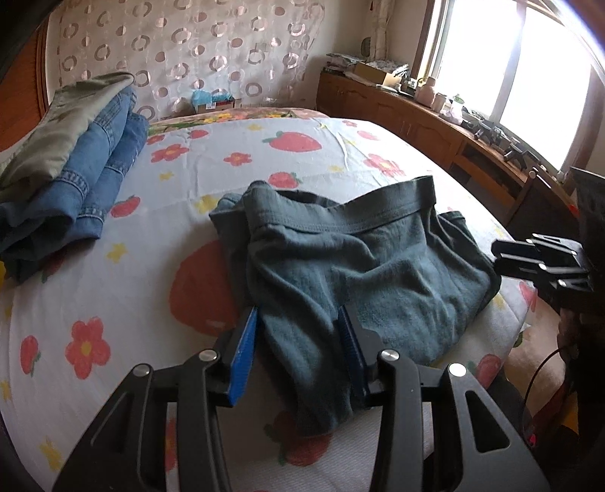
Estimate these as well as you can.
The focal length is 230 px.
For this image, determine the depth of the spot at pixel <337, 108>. 1.734 meters
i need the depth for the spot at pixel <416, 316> 0.122 meters
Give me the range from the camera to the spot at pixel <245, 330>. 0.094 meters
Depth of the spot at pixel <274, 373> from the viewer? 0.113 meters
